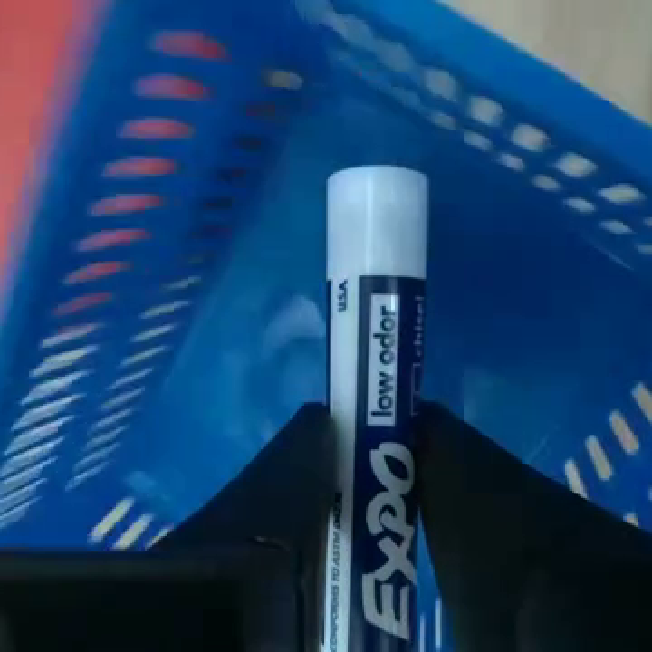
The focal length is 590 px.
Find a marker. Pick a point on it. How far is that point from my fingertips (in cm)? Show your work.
Where the fingertips would meet: at (377, 434), depth ≈ 11.0 cm
Marker: at (377, 196), depth ≈ 9.2 cm
Ahead = object depth - fingertip depth = 9.2 - 11.0 = -1.8 cm
Right of the fingertips ≈ -0.2 cm
Down from the fingertips ≈ -4.0 cm
Straight-line distance = sqrt(ahead^2 + right^2 + down^2) = sqrt((-1.8)^2 + (-0.2)^2 + (-4.0)^2) = 4.4 cm
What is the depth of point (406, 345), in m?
0.093
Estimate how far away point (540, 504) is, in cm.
6.8
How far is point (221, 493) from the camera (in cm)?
7.2
